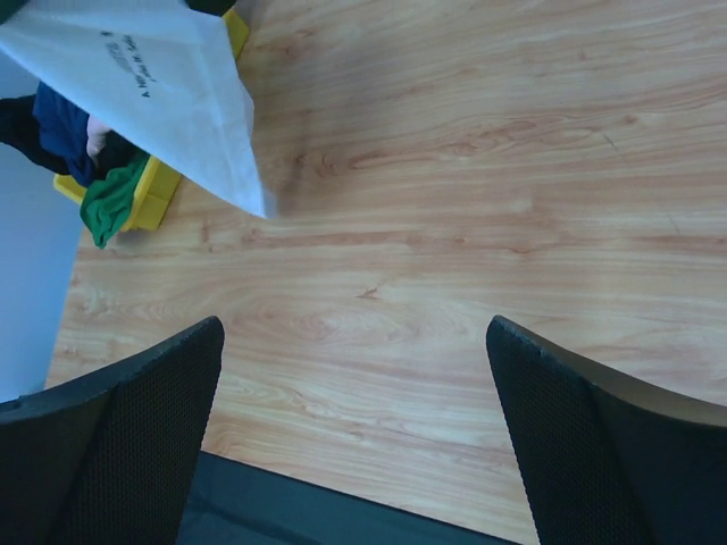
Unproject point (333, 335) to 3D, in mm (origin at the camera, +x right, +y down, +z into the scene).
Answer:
(-28, 71, 484)

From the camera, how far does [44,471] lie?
0.066 metres

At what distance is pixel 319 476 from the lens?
455 millimetres

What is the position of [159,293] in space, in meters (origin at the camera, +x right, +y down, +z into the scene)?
(-0.290, 0.033, 0.639)

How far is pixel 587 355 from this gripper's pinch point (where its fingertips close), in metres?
0.291

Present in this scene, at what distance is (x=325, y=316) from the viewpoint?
49.4cm

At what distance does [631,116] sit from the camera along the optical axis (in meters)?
0.385

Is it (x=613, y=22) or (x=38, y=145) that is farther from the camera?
(x=38, y=145)

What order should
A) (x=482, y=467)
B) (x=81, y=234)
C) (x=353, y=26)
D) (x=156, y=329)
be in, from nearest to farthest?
(x=482, y=467)
(x=353, y=26)
(x=156, y=329)
(x=81, y=234)

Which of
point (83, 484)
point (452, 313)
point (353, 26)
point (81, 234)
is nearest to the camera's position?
point (83, 484)

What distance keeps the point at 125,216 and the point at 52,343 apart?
0.338 meters

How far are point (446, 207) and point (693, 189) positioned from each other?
0.206 m

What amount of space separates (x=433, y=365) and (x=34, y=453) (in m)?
0.384

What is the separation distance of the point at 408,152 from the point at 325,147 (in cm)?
11.5

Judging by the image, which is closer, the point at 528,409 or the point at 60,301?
the point at 528,409

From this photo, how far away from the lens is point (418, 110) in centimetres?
49.3

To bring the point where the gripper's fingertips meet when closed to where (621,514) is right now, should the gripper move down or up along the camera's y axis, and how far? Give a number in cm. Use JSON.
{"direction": "down", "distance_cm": 2.2}

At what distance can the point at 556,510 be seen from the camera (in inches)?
3.96

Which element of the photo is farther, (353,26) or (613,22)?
(353,26)

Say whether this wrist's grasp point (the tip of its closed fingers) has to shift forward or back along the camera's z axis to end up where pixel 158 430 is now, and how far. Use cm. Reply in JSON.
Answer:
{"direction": "back", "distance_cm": 4.6}

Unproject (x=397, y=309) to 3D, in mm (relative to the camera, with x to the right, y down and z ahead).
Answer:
(40, 40, 454)

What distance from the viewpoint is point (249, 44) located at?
0.663 meters

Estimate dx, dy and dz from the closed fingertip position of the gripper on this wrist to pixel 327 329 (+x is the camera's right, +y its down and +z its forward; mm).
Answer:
(-33, 45, 340)

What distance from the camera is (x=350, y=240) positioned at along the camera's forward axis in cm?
50.0

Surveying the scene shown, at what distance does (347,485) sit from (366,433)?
0.056 metres

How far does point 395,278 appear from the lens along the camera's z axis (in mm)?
462

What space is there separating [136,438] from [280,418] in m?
0.424
